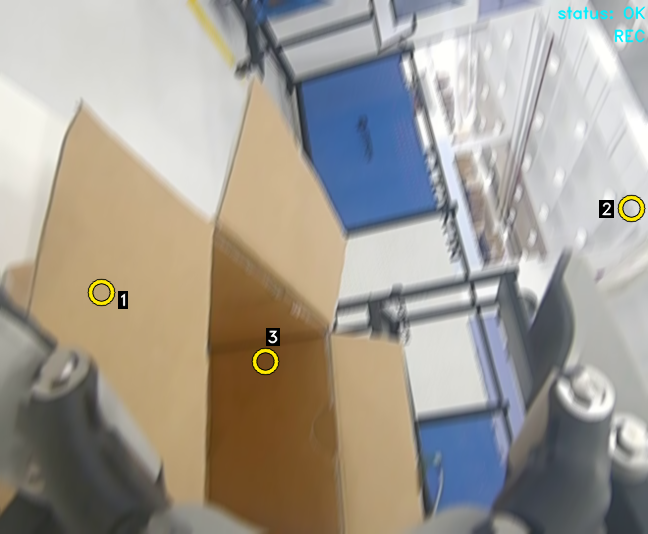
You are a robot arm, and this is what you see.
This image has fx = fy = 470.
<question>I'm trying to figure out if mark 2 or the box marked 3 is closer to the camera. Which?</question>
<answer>The box marked 3.</answer>
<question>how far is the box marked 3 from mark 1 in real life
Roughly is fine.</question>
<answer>38 cm.</answer>
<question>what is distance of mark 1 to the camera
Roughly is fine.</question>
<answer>20 cm.</answer>
